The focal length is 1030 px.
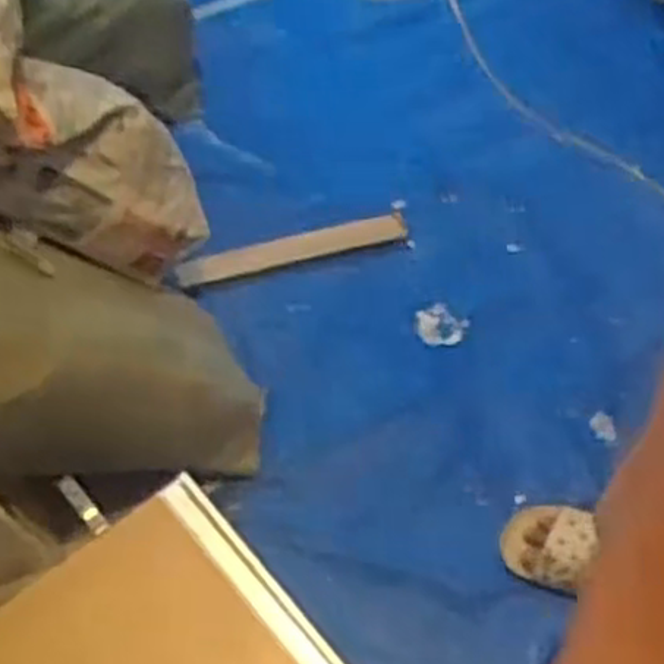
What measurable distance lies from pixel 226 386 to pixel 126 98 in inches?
15.55

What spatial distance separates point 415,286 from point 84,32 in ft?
2.233

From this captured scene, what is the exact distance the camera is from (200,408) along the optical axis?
52.17 inches

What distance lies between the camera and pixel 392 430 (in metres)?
1.470

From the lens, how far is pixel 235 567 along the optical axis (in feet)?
3.348

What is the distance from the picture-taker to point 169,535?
1051mm

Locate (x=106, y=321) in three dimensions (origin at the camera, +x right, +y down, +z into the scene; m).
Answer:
(-0.265, -0.012, 1.210)

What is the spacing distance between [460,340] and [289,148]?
437mm

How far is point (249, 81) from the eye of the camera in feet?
5.807

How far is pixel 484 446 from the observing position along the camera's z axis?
1471 mm

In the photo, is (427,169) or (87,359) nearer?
(87,359)

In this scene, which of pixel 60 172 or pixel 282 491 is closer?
pixel 60 172

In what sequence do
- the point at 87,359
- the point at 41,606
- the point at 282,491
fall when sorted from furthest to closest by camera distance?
the point at 282,491, the point at 87,359, the point at 41,606

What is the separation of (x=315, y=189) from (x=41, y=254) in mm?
590

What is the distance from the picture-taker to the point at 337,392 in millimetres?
1490

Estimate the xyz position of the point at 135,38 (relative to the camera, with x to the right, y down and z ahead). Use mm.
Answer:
(-323, -482, 1704)

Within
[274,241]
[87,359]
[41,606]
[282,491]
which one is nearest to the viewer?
[41,606]

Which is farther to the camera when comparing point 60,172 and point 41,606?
point 60,172

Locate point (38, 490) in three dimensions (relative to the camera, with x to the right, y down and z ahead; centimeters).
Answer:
(-34.6, 18.7, 121.0)

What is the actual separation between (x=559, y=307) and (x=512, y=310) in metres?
0.073

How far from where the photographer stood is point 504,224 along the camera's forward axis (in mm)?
1606

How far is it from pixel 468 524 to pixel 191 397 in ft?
1.398

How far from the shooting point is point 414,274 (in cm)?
157.5
